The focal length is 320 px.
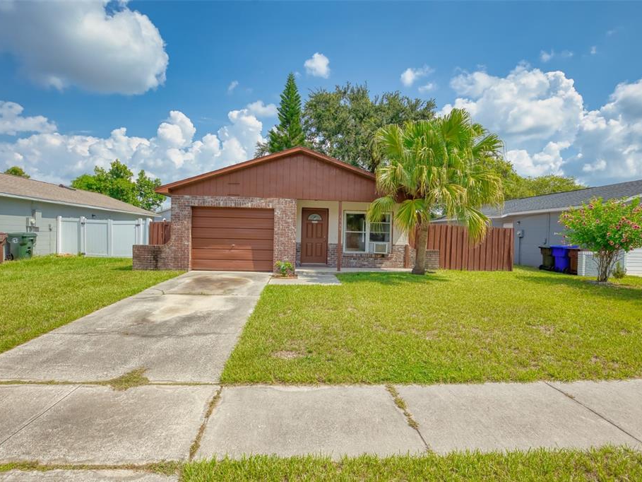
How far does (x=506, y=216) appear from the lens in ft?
57.7

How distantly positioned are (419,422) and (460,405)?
0.52m

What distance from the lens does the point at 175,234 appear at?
10.4 metres

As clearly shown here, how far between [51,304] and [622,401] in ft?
27.3

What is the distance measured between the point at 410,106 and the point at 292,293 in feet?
73.8

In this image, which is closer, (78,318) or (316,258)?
(78,318)

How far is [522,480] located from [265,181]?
31.7 feet

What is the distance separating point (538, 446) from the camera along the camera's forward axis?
7.89 ft

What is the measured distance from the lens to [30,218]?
13.8 meters

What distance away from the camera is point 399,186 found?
10470 millimetres

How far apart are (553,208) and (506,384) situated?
581 inches

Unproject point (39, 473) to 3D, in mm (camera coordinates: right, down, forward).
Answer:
(-1805, 1483, 2003)

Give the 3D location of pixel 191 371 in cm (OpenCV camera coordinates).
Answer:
(-141, 141, 343)

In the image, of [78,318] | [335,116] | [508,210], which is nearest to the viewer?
[78,318]

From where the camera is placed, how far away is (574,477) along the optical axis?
6.92 ft

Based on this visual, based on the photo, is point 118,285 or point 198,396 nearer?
point 198,396

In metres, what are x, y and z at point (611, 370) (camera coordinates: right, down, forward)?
(3.25, 1.45, 3.65)

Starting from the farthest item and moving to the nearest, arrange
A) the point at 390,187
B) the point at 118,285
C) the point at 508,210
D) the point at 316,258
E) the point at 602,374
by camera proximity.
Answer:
1. the point at 508,210
2. the point at 316,258
3. the point at 390,187
4. the point at 118,285
5. the point at 602,374

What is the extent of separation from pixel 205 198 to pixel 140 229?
660cm

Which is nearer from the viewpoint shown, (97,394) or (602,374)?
(97,394)

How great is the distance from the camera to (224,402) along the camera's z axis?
2836 mm

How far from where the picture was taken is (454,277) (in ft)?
33.2

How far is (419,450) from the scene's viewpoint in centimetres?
231
